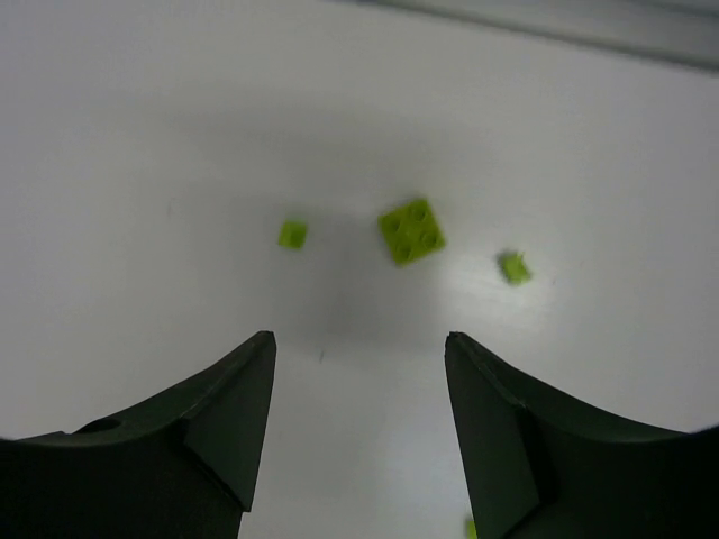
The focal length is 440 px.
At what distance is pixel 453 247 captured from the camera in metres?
0.272

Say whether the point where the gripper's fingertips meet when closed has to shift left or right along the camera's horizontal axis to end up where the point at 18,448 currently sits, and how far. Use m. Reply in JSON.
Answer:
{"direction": "left", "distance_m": 0.030}

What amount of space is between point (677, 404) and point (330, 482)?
228 millimetres

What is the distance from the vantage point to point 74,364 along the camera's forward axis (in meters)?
0.295

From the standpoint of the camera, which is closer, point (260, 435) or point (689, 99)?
point (260, 435)

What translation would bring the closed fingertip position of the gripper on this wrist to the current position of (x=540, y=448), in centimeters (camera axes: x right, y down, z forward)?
(3.1, 0.6, -7.8)

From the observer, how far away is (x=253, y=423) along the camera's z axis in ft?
0.385

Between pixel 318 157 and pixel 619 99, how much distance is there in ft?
0.595

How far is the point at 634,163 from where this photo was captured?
0.854 ft

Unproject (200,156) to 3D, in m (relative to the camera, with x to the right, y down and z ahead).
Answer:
(-0.105, -0.074, 0.275)

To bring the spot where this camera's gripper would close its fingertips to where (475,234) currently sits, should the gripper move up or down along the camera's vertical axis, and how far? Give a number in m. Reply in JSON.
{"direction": "up", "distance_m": 0.047}

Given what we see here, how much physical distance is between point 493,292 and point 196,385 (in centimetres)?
21.3

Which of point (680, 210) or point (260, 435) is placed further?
point (680, 210)

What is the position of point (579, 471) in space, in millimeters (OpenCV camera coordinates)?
(28, 26, 58)

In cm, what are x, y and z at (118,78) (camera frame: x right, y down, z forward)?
(-15.5, -12.3, 27.2)

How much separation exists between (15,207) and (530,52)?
33.8 cm

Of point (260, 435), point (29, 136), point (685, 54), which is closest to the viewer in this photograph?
point (260, 435)

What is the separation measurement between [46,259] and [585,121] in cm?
35.1

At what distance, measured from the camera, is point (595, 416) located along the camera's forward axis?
0.077m

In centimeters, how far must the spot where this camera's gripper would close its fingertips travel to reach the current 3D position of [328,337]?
13.7

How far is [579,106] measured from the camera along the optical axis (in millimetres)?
259

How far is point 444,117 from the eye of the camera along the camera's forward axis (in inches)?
10.39

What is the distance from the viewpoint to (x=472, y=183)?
0.267 m

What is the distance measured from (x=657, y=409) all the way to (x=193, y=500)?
29.5 centimetres

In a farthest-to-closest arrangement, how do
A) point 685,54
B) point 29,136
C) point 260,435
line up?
point 29,136 > point 685,54 > point 260,435

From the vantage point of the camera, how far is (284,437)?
0.292 meters
